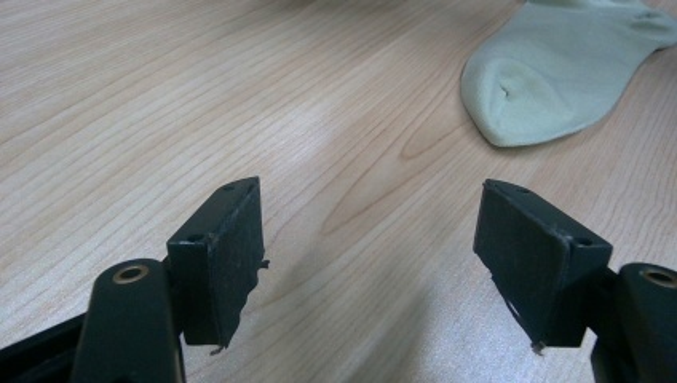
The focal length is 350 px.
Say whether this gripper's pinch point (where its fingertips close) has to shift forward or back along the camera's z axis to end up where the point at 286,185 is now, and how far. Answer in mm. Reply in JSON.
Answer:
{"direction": "forward", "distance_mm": 25}

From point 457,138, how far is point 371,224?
0.206ft

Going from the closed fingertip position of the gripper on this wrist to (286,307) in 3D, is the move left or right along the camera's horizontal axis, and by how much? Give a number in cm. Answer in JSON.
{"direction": "left", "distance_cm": 2.7}

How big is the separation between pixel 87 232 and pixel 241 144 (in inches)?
2.54

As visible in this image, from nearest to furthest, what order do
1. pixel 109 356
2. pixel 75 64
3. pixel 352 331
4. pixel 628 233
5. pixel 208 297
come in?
pixel 109 356 → pixel 208 297 → pixel 352 331 → pixel 628 233 → pixel 75 64

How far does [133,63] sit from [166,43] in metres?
0.02

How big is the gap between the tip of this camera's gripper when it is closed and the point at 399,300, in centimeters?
3.1

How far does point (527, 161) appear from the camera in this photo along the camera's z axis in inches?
6.09

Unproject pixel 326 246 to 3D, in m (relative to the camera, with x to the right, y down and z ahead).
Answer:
(-0.004, 0.020, 0.126)

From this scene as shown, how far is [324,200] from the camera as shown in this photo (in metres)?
0.14

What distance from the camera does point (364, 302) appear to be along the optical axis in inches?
4.54

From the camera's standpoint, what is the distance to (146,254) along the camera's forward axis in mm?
119

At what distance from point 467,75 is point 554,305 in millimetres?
139

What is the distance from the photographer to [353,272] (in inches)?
4.77

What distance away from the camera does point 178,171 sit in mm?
138

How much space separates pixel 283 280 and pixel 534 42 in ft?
0.65

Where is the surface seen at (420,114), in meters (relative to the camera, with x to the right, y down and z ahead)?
(0.039, -0.037, 0.167)

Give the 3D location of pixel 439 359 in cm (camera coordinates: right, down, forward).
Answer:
(3.1, 5.2, 10.7)

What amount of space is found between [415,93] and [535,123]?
0.191ft

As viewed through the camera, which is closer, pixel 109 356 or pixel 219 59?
pixel 109 356

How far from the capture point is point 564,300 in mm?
69

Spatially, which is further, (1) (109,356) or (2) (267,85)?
(2) (267,85)

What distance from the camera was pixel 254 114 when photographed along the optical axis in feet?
0.52

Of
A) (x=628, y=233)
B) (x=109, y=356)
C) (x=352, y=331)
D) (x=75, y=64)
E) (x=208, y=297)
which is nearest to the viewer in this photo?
(x=109, y=356)

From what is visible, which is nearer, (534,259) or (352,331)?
(534,259)

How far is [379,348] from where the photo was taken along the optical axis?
0.11 metres

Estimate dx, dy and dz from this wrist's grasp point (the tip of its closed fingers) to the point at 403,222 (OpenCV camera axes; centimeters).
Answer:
(1.5, 0.4, 2.0)
